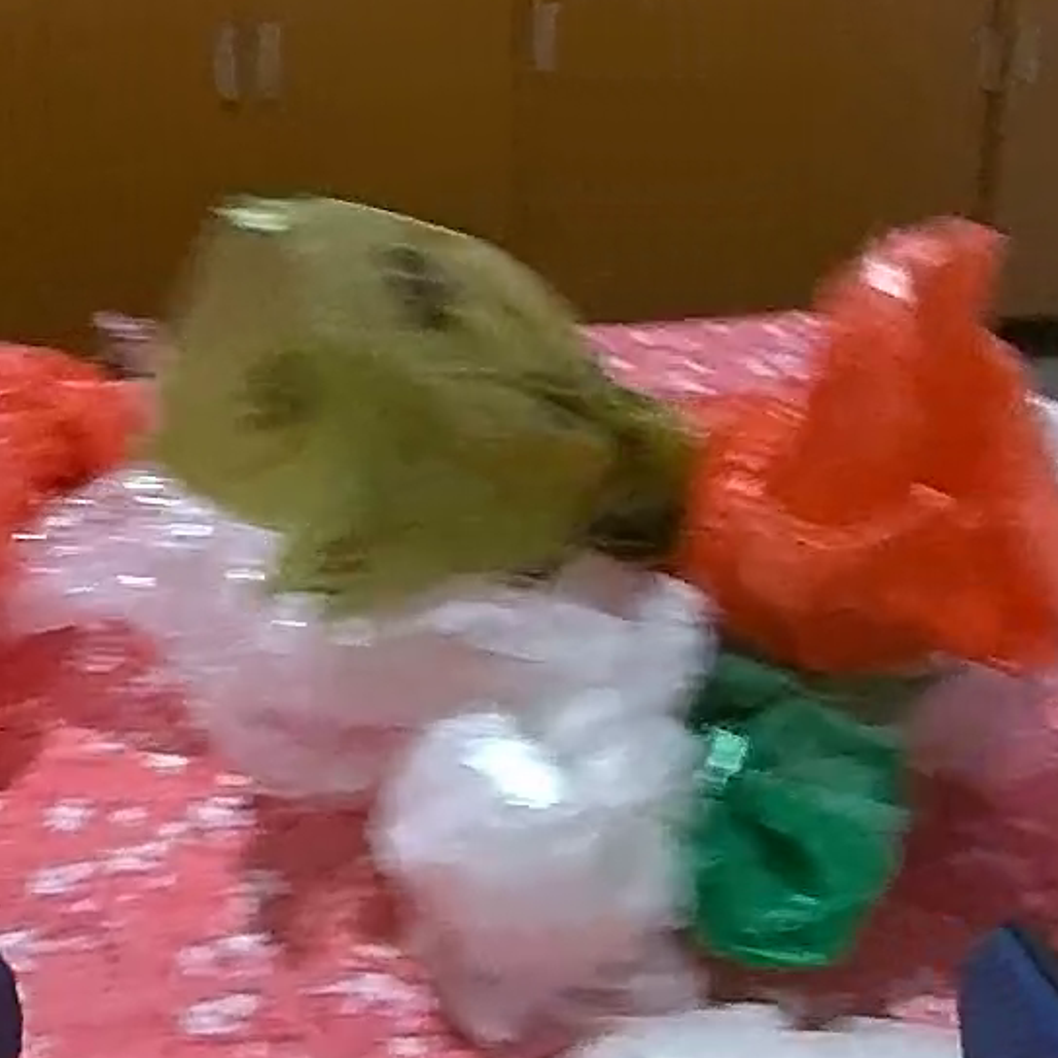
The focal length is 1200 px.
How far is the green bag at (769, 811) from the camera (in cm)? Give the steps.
Actual span ≈ 3.9 cm
Edges: (694, 806), (908, 821)
Span in pixels = √((908 − 694)² + (821 − 806)²) = 215 px
Depth = focal length × actual span ÷ span in pixels = 1200 × 3.9 ÷ 215 = 21.8 cm
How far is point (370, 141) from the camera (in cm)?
154.1
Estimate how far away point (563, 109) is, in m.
1.576
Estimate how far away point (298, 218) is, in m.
0.181
